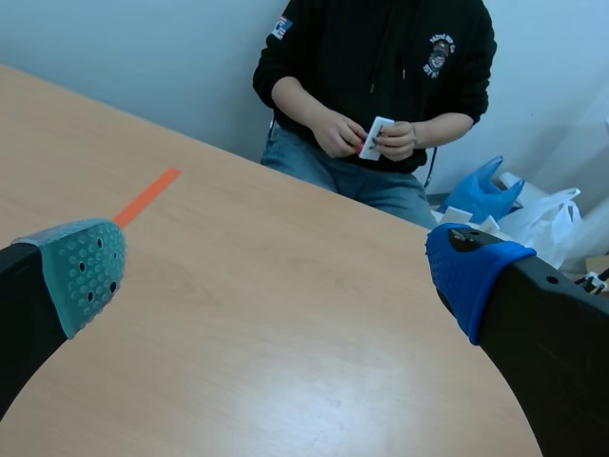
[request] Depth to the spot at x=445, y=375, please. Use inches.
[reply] 17.0
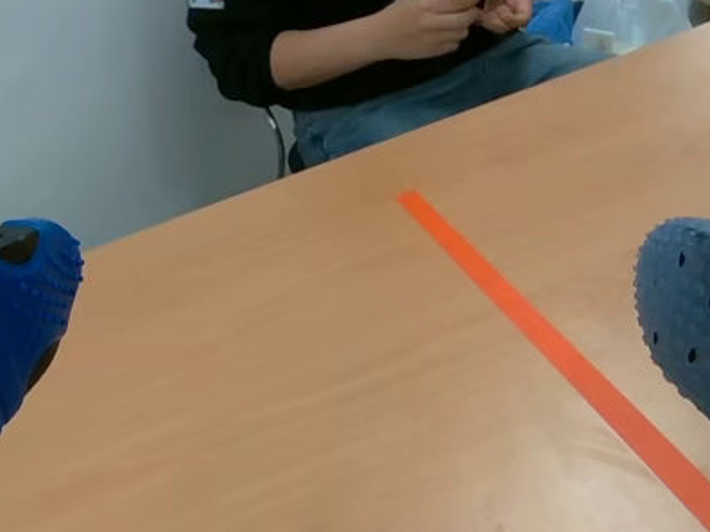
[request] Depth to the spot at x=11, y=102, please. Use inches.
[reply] 34.3
